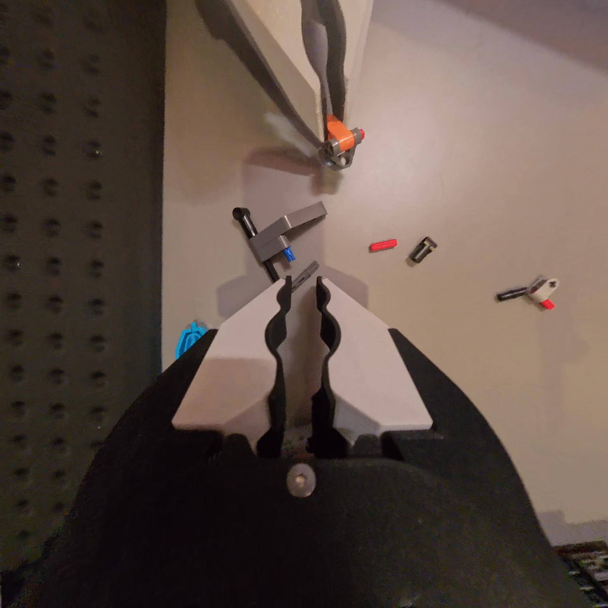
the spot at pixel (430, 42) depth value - 0.150 metres
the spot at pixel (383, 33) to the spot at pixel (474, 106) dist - 0.069 metres
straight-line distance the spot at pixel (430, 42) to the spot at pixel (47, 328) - 0.279 metres
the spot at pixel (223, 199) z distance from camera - 0.160 metres
